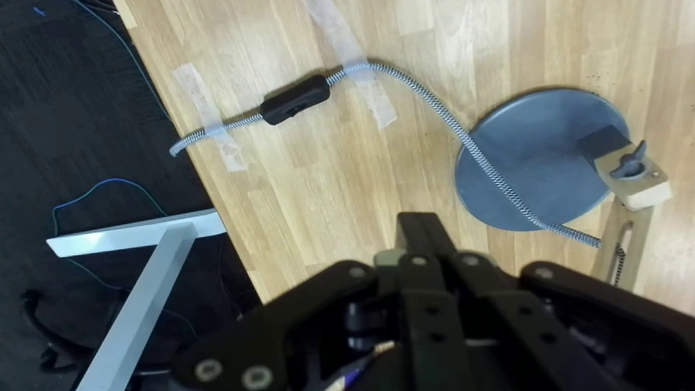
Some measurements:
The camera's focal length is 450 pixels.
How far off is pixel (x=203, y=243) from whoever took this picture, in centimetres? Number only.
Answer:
144
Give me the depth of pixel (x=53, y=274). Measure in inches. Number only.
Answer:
62
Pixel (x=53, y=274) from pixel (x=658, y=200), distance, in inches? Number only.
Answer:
71
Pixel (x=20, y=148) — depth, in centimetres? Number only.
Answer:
125
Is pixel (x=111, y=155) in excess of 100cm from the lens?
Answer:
Yes
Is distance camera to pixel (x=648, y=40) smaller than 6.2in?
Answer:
No
